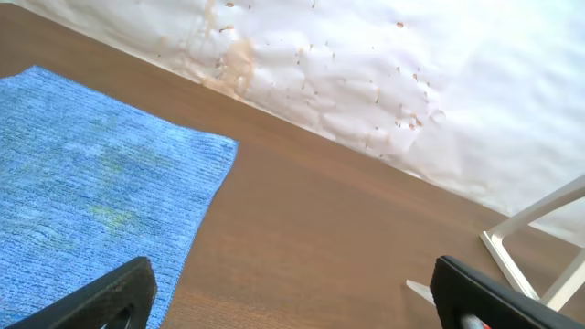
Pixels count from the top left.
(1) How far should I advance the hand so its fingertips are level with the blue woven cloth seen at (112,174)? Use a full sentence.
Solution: Moving straight along its axis, the tool tip reaches the level of the blue woven cloth after 19.5 cm.
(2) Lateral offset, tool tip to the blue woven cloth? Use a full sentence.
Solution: To be in line with the blue woven cloth, the fingertips should slide 19.9 cm to the left.
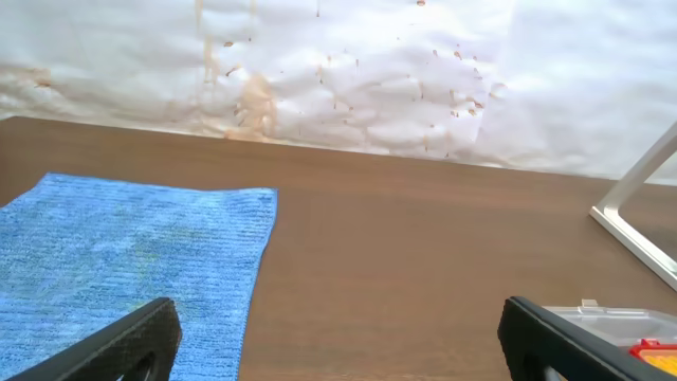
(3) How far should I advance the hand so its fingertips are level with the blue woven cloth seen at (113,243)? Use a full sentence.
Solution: Moving straight along its axis, the tool tip reaches the level of the blue woven cloth after 20.3 cm.
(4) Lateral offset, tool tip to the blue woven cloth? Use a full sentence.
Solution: To be in line with the blue woven cloth, the fingertips should slide 23.7 cm to the left.
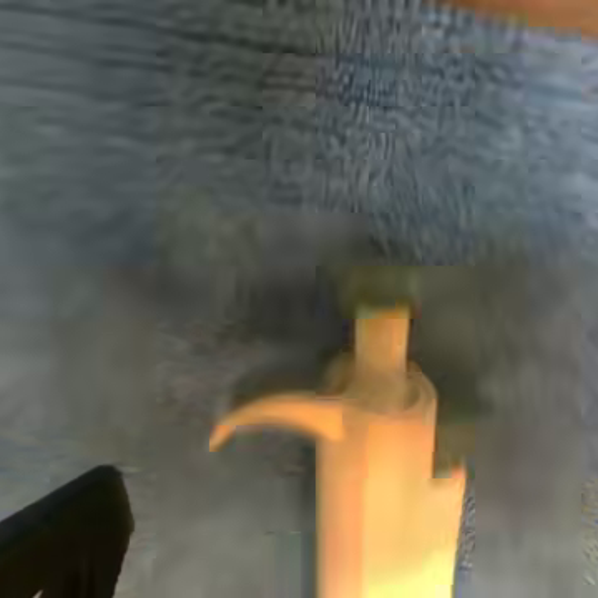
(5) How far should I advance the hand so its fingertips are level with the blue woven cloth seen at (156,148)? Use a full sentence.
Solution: Moving straight along its axis, the tool tip reaches the level of the blue woven cloth after 4.3 cm.
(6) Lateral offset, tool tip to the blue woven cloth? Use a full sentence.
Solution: To be in line with the blue woven cloth, the fingertips should slide 4.5 cm to the left.
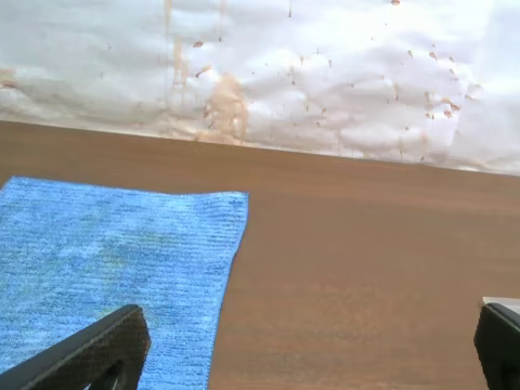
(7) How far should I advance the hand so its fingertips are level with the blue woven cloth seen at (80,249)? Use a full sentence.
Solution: Moving straight along its axis, the tool tip reaches the level of the blue woven cloth after 20.3 cm.
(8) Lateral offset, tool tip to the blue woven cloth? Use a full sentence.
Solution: To be in line with the blue woven cloth, the fingertips should slide 23.7 cm to the left.
